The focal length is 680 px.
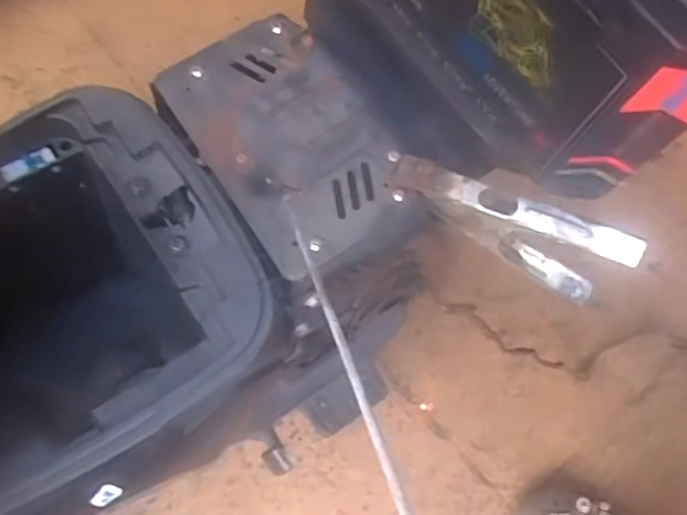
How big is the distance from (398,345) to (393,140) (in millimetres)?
612

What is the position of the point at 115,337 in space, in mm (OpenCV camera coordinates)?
(-267, 94, 801)

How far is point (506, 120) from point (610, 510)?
809mm

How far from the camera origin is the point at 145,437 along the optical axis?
0.489m

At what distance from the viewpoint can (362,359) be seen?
0.935 metres

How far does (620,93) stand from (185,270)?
324mm

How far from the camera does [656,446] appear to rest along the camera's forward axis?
1.098 metres

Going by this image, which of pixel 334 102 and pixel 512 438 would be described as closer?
pixel 334 102

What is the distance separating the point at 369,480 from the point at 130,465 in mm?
609

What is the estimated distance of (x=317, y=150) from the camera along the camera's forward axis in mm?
560

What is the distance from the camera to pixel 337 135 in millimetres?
566

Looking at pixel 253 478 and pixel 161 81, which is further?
pixel 253 478

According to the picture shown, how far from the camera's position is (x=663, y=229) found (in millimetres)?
1221

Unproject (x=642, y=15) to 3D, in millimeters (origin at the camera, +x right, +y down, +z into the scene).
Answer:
(148, -120, 338)

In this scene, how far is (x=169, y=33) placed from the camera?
1.502 meters

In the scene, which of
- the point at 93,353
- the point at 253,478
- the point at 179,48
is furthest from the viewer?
the point at 179,48

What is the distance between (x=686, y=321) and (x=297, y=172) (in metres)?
0.876

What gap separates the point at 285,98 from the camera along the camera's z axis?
0.571 meters

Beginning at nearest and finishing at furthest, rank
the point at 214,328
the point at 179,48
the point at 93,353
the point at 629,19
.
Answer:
the point at 629,19 < the point at 214,328 < the point at 93,353 < the point at 179,48

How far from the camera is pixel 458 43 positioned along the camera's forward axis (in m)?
0.488

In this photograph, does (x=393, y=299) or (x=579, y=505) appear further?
(x=579, y=505)

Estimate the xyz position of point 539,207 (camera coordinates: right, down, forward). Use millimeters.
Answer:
(152, -39, 530)

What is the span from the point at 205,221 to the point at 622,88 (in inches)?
12.10
